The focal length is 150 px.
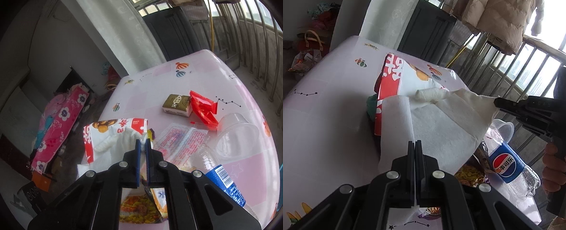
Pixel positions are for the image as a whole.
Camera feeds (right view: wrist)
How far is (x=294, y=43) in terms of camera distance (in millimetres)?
904

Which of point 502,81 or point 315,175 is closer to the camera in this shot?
point 315,175

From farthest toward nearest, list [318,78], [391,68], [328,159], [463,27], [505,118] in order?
[463,27] > [505,118] > [318,78] > [391,68] > [328,159]

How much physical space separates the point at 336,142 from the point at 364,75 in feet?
0.690

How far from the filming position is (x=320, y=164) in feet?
0.448

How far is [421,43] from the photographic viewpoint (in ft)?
3.169

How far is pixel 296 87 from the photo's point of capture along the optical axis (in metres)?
0.197

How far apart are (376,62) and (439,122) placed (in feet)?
1.099

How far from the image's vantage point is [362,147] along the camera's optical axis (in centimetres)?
18.9

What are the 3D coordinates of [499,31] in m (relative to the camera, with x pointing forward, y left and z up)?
(0.710, -0.469, 0.498)

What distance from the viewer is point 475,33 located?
884 mm

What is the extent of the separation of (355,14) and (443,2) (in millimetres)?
992

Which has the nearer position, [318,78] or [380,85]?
[380,85]

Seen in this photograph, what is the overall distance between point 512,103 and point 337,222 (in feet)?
0.792

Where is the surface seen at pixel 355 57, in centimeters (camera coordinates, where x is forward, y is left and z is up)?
(38.1, 20.3, 17.3)

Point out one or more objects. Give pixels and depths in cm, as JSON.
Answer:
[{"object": "white tissue", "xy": [436, 131], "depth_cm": 16.9}]

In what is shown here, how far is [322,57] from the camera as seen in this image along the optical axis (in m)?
0.868

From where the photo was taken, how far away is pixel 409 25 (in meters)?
0.870
